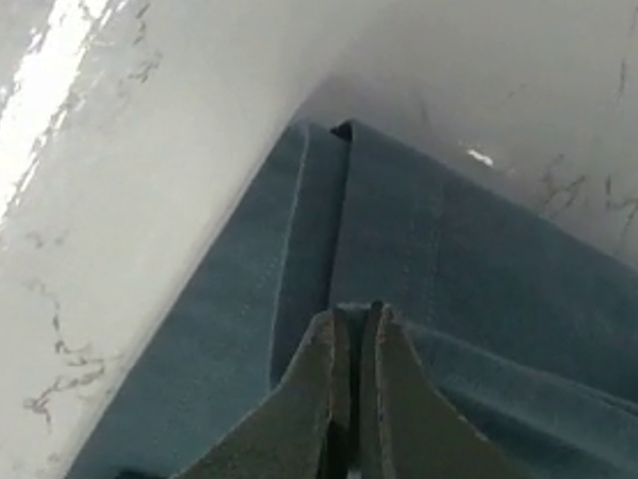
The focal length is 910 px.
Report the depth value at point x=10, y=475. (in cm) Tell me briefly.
24.8 cm from the camera.

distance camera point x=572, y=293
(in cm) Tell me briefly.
Close to 23.1 cm.

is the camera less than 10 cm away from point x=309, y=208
No

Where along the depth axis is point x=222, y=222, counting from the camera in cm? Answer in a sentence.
Its depth is about 22.4 cm.

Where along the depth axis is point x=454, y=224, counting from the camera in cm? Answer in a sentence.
It's 22.2 cm away.

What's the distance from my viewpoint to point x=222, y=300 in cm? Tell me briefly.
Approximately 23.0 cm.

